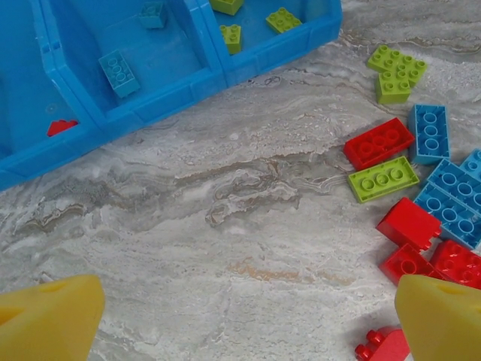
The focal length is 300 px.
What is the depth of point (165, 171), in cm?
35.4
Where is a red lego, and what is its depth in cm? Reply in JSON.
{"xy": [379, 143], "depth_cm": 31.8}
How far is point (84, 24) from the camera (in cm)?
42.1
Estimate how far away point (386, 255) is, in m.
0.29
